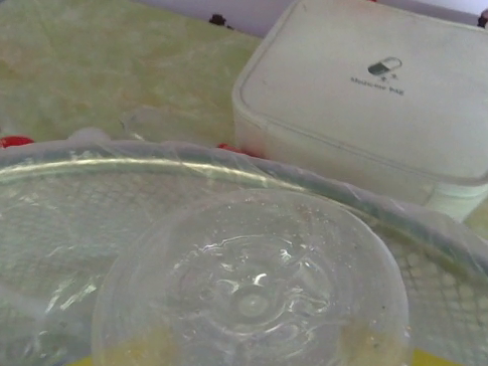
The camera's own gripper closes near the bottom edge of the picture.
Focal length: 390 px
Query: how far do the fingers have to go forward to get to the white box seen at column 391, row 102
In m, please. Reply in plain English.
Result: In the pointing direction, the distance still to close between the jaws and the white box seen at column 391, row 102 is 0.303 m.
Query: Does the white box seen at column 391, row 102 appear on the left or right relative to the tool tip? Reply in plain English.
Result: In the photo, the white box seen at column 391, row 102 is found to the right of the gripper.
